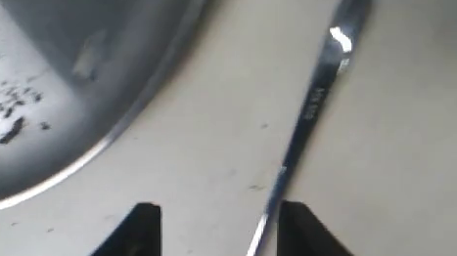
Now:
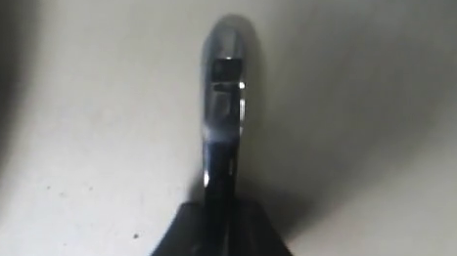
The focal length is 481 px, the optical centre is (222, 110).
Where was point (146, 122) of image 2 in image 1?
[301, 34]
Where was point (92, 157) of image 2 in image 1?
[256, 54]
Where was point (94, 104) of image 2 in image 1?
[267, 16]
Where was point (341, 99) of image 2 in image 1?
[445, 38]
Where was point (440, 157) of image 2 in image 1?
out of view
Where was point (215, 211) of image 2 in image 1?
on the gripper
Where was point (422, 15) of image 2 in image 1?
out of view
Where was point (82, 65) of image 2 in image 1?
out of view
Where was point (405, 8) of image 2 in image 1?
out of view
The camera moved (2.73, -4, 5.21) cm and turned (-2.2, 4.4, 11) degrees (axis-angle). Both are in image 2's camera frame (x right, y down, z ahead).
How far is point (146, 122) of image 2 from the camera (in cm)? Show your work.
In image 1: (301, 34)
Lens distortion: small
With the camera's turn undone = (301, 34) rotated by (2.2, -4.4, -11) degrees = (246, 6)
Parallax in y = 6 - 122 = -116 px
Pixels from centre = 6 - 110 = -104 px
Depth = (focal length * move down - pixels from centre * move ahead) / parallax = (481 * (-4) - (-104) * 5.21) / (-116) = (-1924 - (-541.84)) / (-116) = -1382.16 / (-116) = 11.9 cm
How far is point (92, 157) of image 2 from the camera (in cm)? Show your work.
In image 1: (256, 54)
Lens distortion: small
With the camera's turn undone = (256, 54) rotated by (2.2, -4.4, -11) degrees = (206, 33)
Parallax in y = 33 - 157 = -124 px
Pixels from centre = 33 - 110 = -77 px
Depth = (focal length * move down - pixels from centre * move ahead) / parallax = (481 * (-4) - (-77) * 5.21) / (-124) = (-1924 - (-401.17)) / (-124) = -1522.83 / (-124) = 12.3 cm
